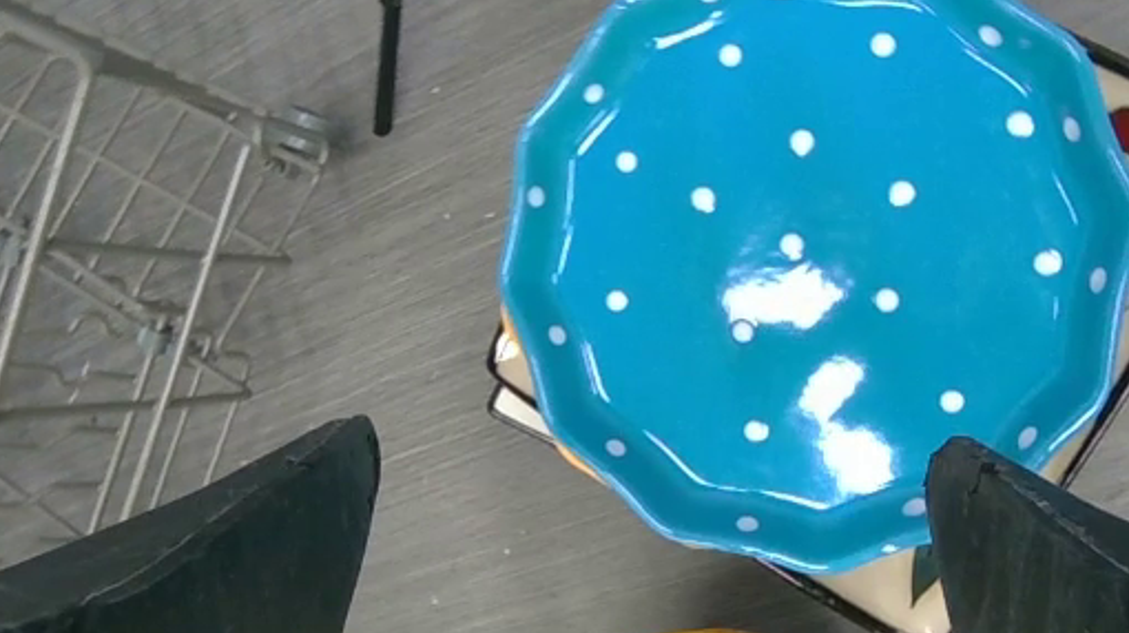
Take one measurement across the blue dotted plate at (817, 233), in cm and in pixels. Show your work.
True span ~ 19.4 cm
Edge pixels: (537, 385), (1105, 106)
Apparent span = sqrt((1105 - 537)**2 + (385 - 106)**2) = 633 px
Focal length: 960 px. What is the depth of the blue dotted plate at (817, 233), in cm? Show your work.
Distance = focal length * true span / apparent span = 960 * 19.4 / 633 = 29.4 cm
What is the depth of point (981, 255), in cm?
29.3
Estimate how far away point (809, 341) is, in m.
0.311
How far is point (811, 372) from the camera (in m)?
0.312
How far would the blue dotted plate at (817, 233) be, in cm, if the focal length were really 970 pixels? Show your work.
Distance = focal length * true span / apparent span = 970 * 19.4 / 633 = 29.7 cm
